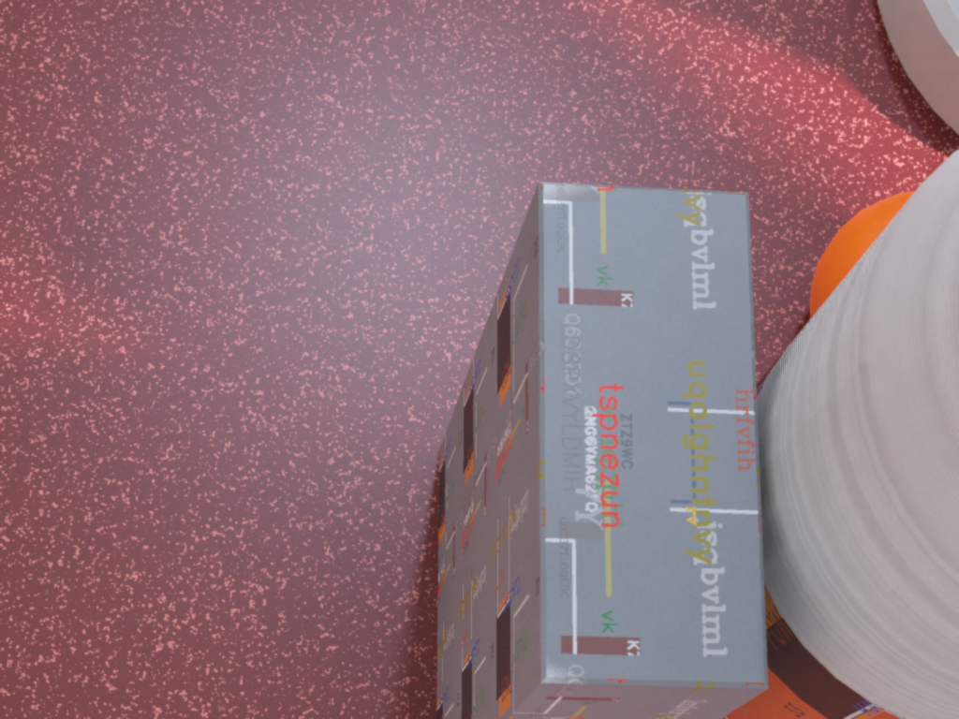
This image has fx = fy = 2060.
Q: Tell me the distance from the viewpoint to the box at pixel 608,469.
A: 35.1 cm.
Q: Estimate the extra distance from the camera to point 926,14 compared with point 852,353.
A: 24.7 cm.
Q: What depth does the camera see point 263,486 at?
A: 52.5 cm.
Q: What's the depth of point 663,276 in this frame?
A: 36.3 cm.
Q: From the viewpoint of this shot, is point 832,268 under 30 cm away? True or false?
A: False.
